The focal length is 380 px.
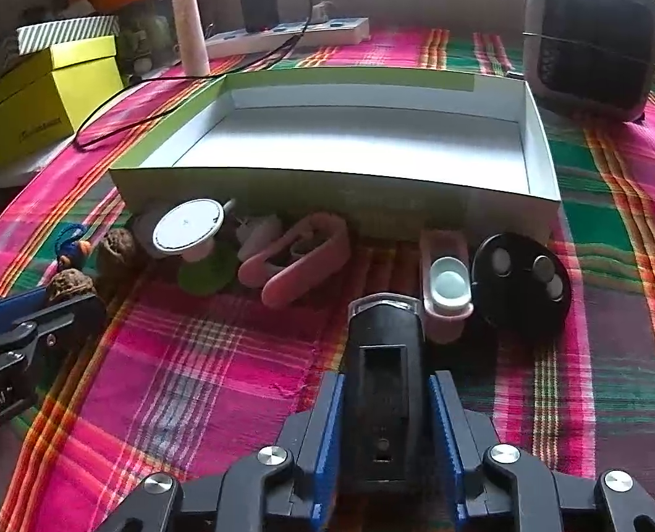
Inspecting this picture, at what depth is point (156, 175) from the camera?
190 millimetres

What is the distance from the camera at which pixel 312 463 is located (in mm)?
76

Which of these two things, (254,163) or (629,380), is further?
(254,163)

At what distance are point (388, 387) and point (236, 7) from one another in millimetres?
748

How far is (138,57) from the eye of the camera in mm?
540

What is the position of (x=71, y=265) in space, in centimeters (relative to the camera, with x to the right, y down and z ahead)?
(-15.6, -0.3, 19.2)

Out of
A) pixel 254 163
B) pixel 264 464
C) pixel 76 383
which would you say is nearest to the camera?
pixel 264 464

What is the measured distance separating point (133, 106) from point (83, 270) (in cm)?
29.5

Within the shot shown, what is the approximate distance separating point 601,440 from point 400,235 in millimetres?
120

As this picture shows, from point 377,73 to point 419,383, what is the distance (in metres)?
0.229

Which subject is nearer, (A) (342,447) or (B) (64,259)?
(A) (342,447)

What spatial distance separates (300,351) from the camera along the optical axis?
14.2cm

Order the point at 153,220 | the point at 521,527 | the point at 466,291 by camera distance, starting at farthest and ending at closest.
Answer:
the point at 153,220, the point at 466,291, the point at 521,527

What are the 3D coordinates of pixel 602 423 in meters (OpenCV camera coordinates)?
(0.095, 0.056, 0.100)

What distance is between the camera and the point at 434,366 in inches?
5.07

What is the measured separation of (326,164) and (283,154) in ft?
0.110

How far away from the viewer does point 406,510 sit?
0.315 feet

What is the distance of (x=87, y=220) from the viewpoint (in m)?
0.237

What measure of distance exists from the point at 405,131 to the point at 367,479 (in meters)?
0.214

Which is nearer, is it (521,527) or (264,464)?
(521,527)

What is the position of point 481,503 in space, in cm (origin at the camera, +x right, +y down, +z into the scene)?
(3.0, 4.8, 6.2)

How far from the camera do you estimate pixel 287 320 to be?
0.153m

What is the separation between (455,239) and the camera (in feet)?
0.472
